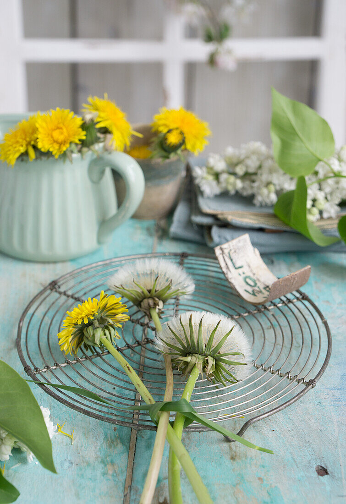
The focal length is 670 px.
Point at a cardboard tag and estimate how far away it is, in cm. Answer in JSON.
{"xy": [255, 272], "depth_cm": 41.8}
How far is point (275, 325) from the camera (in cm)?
38.7
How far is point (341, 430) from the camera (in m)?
0.316
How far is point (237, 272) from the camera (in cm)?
41.0
